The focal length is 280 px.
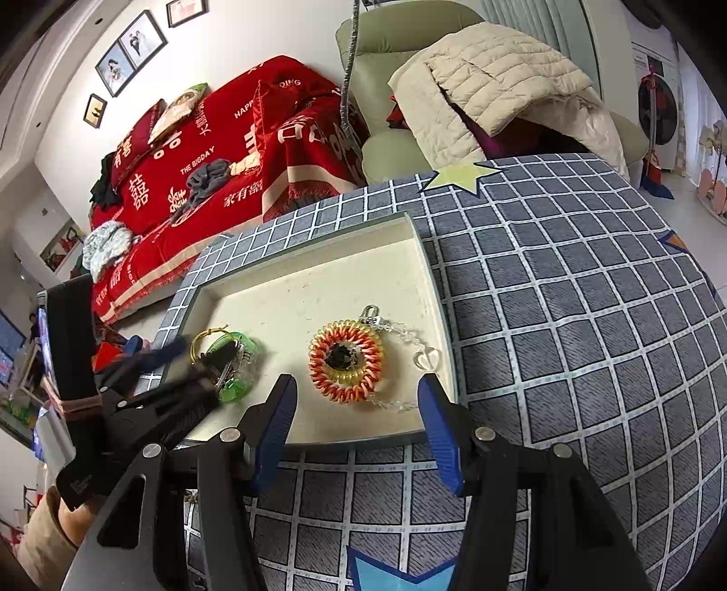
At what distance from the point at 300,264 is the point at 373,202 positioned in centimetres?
13.8

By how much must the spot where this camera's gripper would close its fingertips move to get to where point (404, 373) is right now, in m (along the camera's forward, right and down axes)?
(0.069, 0.034, 0.009)

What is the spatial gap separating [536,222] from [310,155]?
2.458 feet

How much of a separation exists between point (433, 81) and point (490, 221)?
1.531 ft

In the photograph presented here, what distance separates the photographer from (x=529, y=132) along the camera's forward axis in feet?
1.420

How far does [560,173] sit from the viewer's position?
0.897 ft

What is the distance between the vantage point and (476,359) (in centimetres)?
18.6

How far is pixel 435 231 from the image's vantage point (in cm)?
28.5

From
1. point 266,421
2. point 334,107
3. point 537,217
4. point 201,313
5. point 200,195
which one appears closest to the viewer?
point 266,421

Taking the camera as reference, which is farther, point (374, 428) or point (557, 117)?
point (557, 117)

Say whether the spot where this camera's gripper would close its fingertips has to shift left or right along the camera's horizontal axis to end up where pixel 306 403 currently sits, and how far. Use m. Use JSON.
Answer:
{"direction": "left", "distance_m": 0.040}

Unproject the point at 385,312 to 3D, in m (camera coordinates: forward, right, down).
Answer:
(0.240, 0.026, 0.001)

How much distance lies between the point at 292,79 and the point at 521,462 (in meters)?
1.627

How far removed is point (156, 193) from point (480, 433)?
7.007 feet

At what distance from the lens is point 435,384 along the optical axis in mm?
106

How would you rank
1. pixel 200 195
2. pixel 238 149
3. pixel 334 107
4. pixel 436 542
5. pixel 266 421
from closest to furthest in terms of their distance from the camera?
1. pixel 266 421
2. pixel 436 542
3. pixel 334 107
4. pixel 200 195
5. pixel 238 149

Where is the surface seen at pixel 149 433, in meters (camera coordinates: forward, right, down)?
(0.101, -0.103, 0.061)

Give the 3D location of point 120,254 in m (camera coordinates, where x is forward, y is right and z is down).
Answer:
(1.486, -1.738, -0.416)

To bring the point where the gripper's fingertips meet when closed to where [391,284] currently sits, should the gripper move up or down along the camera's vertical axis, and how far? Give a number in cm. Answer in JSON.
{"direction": "up", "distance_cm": 6.1}

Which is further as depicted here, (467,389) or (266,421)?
(467,389)

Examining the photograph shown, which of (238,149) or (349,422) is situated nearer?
(349,422)

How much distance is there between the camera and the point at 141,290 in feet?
4.271

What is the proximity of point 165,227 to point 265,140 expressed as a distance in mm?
790

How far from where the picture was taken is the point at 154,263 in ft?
3.907

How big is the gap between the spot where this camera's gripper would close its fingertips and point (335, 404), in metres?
0.082

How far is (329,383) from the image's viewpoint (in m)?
0.187

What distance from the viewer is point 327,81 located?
1.097m
